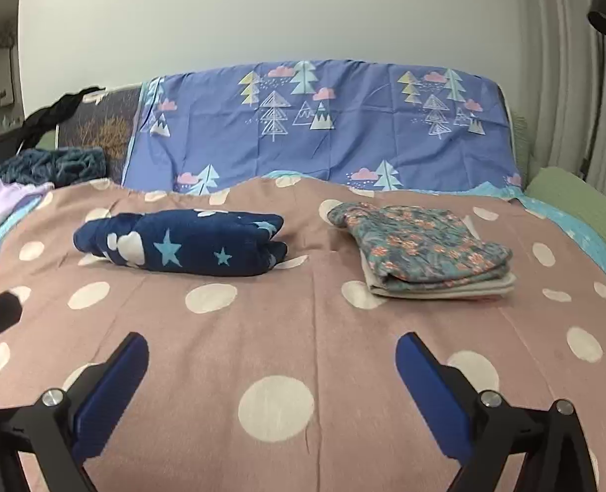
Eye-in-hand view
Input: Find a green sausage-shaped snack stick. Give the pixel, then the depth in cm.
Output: green sausage-shaped snack stick not visible
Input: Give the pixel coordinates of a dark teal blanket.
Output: (47, 166)
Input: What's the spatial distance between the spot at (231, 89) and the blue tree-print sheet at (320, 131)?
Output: about 36.2 cm
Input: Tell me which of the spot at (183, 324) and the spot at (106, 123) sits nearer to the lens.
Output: the spot at (183, 324)
